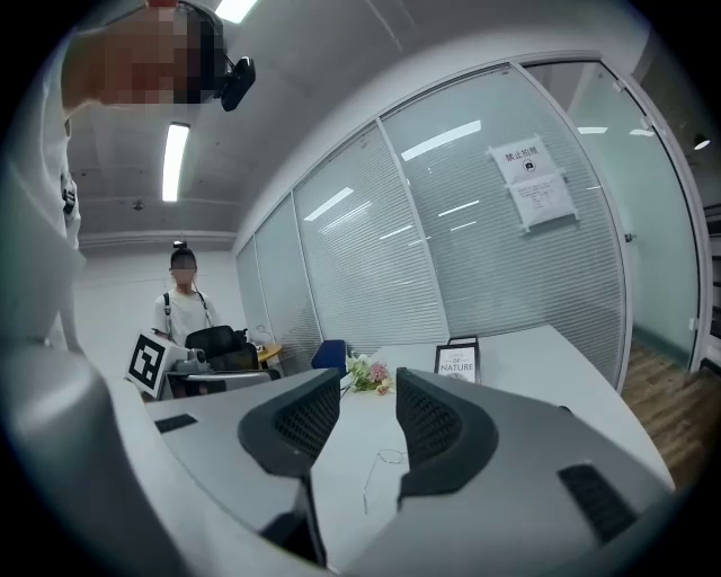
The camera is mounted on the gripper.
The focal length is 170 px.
1. What's the camera depth reading for pixel 367,313, in cm?
124.5 cm.
2. What's the camera depth reading for pixel 464,225, in cm?
82.5 cm.
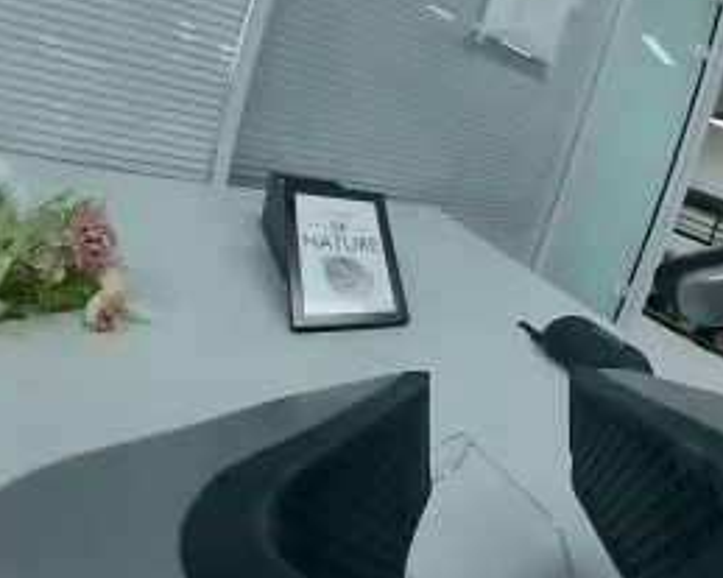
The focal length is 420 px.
3. What's the camera depth reading for pixel 291,18, in cm?
79.0 cm.
4. What's the camera depth reading for pixel 565,512, in cm?
33.6 cm.
